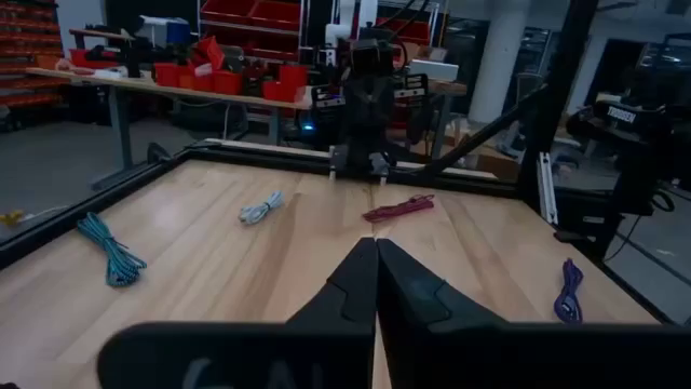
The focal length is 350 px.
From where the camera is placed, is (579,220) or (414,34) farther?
(414,34)

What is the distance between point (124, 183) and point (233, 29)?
459.7 cm

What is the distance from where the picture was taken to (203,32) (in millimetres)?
4563

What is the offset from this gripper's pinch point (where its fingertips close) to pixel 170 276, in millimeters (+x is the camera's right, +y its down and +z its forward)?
(-205, 66, 272)

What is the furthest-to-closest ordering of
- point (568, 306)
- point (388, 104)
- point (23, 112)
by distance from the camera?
point (23, 112) → point (388, 104) → point (568, 306)

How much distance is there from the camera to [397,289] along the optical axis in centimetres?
7.7

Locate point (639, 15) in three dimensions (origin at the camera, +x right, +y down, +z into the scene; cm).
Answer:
(389.7, -243.8, 462.3)

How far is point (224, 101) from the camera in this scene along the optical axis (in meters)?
2.26

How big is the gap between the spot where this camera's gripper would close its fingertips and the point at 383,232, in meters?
0.44

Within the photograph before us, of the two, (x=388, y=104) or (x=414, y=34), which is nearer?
(x=388, y=104)

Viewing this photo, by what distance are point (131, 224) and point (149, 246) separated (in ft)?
0.25

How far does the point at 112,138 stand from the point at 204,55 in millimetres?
2408

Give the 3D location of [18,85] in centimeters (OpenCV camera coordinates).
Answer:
(-379.4, -129.5, 399.3)

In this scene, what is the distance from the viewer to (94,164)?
318.7 centimetres

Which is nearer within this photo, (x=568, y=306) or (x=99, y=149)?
(x=568, y=306)

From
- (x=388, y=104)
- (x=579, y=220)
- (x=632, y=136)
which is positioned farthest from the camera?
(x=579, y=220)

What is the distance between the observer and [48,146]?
3497 mm

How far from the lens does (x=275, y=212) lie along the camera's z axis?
0.57 m

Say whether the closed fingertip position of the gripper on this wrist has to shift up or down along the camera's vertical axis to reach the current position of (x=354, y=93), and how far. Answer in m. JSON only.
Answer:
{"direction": "up", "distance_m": 0.180}

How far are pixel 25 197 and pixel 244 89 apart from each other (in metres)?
1.79

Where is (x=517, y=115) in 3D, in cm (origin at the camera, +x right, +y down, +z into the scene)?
(34.9, -17.1, 71.5)

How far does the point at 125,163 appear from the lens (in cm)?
302.4

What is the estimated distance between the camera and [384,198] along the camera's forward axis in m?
0.68

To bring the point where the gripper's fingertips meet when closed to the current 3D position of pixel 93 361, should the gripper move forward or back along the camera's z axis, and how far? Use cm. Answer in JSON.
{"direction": "forward", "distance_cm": 15.5}

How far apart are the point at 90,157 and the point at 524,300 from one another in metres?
4.06

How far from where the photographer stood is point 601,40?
4770mm

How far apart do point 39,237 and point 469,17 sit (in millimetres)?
5353
